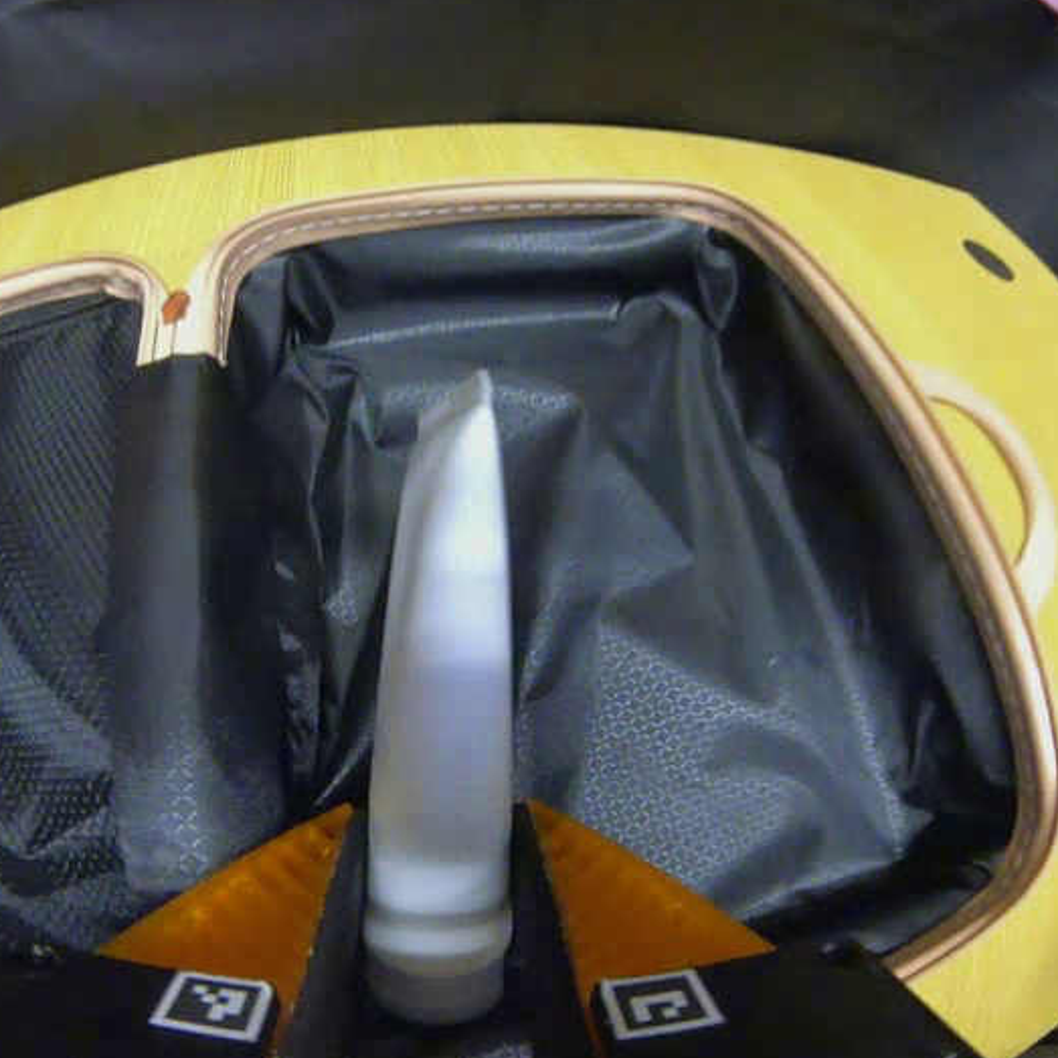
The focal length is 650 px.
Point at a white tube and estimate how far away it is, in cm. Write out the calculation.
Position in the image: (446, 660)
Edges: (377, 696), (513, 700)
Span in pixels = √((513 − 377)² + (700 − 696)²) = 136 px
Actual span ≈ 3.0 cm
Depth = focal length × actual span / span in pixels = 650 × 3.0 / 136 = 14.3 cm
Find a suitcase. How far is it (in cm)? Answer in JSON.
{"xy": [982, 622], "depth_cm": 14.0}
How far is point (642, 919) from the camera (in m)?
0.087
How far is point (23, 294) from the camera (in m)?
0.197
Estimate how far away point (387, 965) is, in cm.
10.0
